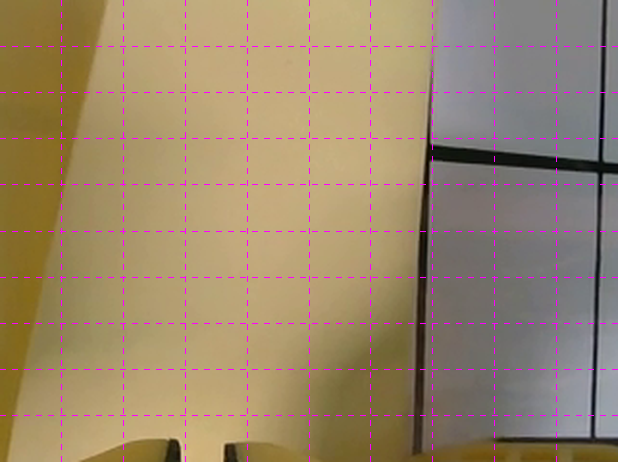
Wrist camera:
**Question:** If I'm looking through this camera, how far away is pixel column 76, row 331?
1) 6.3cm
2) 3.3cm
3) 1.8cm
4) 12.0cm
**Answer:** 4

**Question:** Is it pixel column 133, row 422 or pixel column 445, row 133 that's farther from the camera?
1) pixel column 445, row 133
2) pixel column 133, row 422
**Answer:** 1

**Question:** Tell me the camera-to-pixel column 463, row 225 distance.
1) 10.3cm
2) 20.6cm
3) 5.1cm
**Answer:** 2

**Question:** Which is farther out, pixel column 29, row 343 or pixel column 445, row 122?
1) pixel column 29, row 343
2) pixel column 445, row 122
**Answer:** 2

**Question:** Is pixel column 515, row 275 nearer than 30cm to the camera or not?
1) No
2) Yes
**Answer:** 2

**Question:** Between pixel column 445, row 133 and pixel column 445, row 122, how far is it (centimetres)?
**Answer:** 0.3cm

